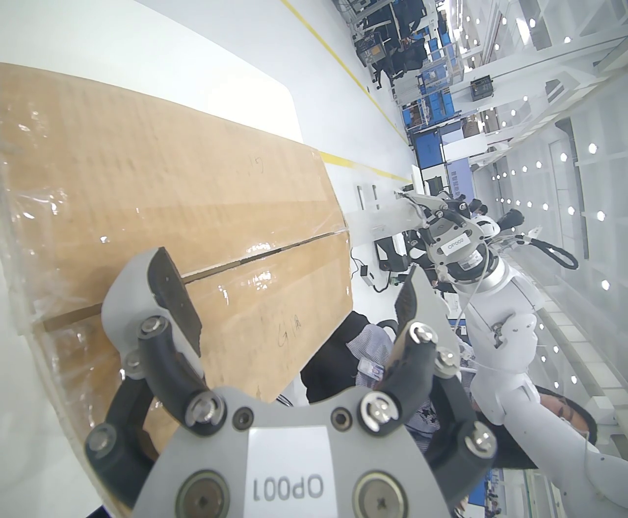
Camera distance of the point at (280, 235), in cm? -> 22.5 cm
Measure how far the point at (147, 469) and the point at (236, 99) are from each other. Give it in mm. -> 538 mm
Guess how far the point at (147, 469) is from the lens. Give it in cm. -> 5.7 cm
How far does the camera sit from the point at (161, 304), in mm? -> 83 mm
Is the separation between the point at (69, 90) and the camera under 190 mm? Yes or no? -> Yes
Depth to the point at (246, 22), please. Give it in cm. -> 154.3 cm
